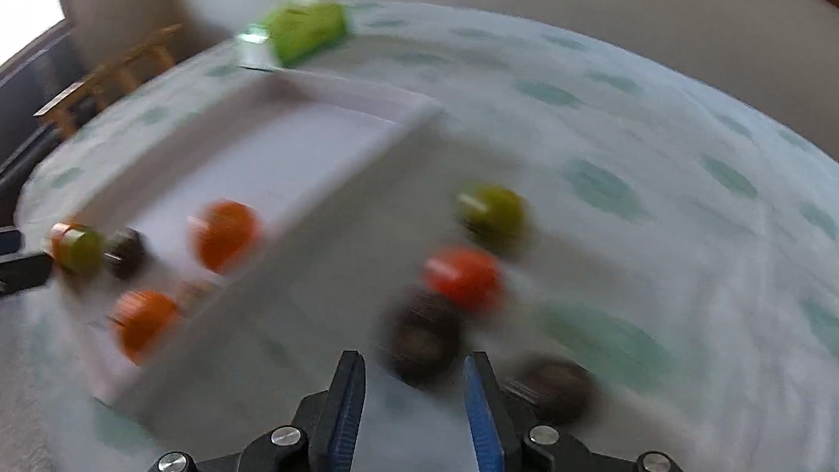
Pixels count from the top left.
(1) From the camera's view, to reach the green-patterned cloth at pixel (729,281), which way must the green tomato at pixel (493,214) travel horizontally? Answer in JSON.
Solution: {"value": "right"}
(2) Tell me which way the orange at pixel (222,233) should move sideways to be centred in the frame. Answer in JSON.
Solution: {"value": "right"}
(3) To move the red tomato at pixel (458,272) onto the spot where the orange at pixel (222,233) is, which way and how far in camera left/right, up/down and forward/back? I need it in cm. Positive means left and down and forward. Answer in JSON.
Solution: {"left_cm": 12.0, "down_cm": -2.0, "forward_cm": 1.7}
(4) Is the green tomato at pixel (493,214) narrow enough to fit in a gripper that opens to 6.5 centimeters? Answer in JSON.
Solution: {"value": true}
